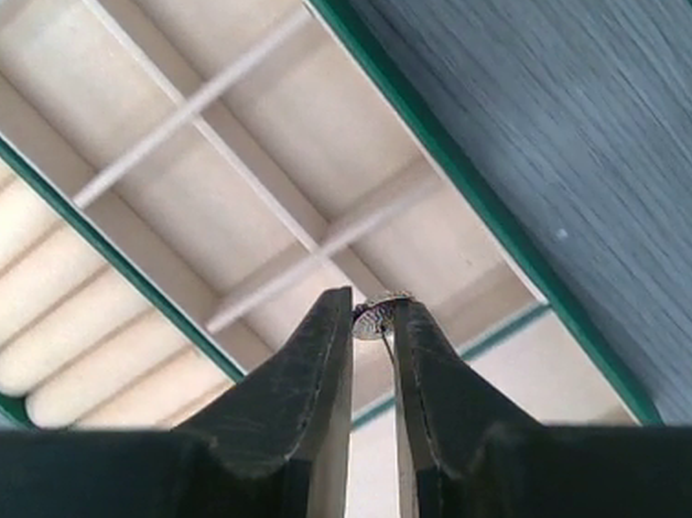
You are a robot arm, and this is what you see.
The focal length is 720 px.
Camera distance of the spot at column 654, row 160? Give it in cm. 19.1 cm from the camera.
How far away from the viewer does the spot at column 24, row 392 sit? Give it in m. The spot at column 24, row 392 sits about 0.224 m away.
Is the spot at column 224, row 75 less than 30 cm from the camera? yes
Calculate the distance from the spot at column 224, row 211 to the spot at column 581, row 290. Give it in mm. They're about 108 mm apart.
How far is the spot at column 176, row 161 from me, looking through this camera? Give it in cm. Around 19.7 cm.
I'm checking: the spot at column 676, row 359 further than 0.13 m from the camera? yes
